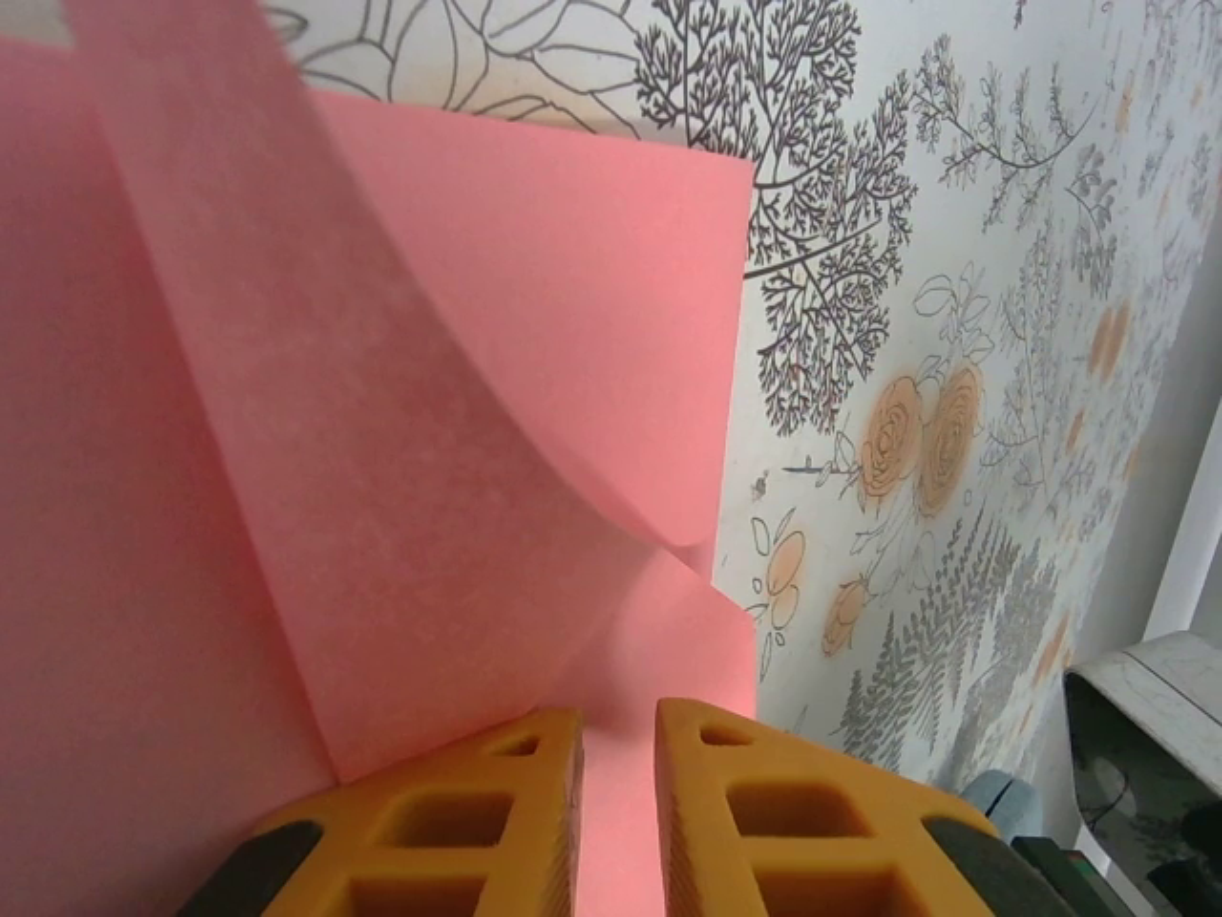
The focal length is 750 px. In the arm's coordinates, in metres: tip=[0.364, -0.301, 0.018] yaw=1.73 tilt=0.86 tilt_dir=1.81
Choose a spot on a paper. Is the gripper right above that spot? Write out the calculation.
Paper: pixel (468, 425)
Going straight down, the gripper lands at: (592, 723)
Gap right in the picture: about -0.014 m
Gap up in the picture: about 0.045 m
Picture right, in the arm's axes = (cos(yaw), sin(yaw)) = (cos(1.73), sin(1.73)) = (-0.159, 0.987)
Picture up, in the arm's axes = (-sin(yaw), cos(yaw)) = (-0.987, -0.159)
Move = gap right * picture right + gap up * picture up = -0.014 * (-0.159, 0.987) + 0.045 * (-0.987, -0.159) = (-0.042, -0.021) m
Goal = tip + move = (0.364, -0.301) + (-0.042, -0.021) = (0.322, -0.322) m
Distance to move = sqrt((-0.042)^2 + (-0.021)^2) = 0.047 m
Lined up (within 0.02 m)? 0.047 >= 0.02, so no
